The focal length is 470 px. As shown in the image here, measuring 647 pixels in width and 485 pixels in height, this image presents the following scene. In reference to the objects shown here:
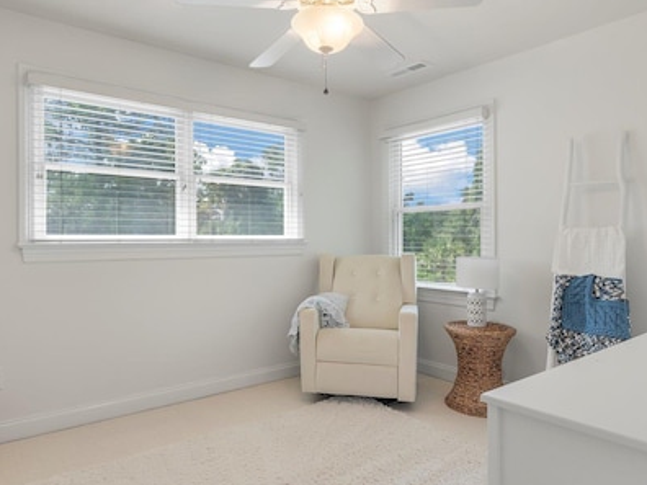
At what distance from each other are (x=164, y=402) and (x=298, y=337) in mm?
1022

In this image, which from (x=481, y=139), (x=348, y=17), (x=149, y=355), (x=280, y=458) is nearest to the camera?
(x=348, y=17)

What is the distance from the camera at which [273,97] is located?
3746mm

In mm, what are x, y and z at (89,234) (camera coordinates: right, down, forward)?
(-1490, -51, 2874)

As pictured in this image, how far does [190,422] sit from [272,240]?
4.82ft

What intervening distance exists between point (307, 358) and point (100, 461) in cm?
136

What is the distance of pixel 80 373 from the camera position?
2.80m

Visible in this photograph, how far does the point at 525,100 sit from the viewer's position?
3.33 meters

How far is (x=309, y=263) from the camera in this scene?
13.0ft

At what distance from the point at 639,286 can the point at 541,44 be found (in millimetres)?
1662

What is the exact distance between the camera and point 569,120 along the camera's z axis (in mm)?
3112

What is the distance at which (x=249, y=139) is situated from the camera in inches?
144

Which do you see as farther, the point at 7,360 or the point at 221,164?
the point at 221,164

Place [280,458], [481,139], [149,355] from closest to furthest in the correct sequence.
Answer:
[280,458] < [149,355] < [481,139]

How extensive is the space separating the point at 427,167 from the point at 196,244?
2.04 metres

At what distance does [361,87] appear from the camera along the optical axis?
4.04m

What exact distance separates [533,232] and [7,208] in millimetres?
3327

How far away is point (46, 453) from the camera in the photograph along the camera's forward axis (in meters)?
2.42

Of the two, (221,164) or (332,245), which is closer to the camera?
(221,164)

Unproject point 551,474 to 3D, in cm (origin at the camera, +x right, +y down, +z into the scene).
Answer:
(43, 45, 92)

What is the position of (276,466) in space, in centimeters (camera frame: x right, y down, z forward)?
(-24, 111, 230)

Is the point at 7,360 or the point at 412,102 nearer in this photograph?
the point at 7,360

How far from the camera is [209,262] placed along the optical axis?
133 inches
